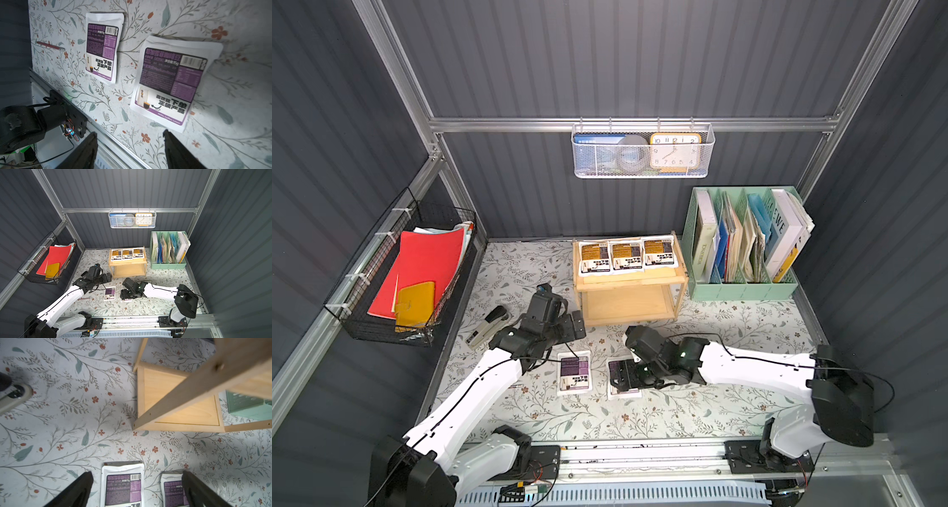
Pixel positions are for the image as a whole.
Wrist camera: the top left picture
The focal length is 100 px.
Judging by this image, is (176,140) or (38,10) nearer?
(176,140)

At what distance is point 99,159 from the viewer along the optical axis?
0.268m

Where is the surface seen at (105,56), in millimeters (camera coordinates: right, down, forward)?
(-52, -48, 187)

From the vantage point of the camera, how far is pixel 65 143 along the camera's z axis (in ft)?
1.199

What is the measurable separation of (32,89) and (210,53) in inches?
26.29

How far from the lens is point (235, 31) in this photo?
0.346 feet

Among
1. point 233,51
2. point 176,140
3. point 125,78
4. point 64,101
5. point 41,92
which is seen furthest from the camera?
point 41,92

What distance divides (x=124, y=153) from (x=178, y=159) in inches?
7.17

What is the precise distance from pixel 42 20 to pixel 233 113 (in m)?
0.508

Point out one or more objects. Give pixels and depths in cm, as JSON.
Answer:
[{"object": "red pen", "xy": [49, 46], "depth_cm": 29.9}]

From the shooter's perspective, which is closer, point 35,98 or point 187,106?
point 187,106

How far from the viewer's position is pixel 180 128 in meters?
0.144

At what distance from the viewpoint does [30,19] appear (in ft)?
1.145

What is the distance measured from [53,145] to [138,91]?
52.1cm

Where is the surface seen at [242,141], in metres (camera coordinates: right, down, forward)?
(0.135, 0.068, 0.117)

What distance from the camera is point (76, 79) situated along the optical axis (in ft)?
0.875

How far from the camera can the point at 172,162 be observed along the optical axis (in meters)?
0.085

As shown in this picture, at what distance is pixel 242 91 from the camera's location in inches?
4.33
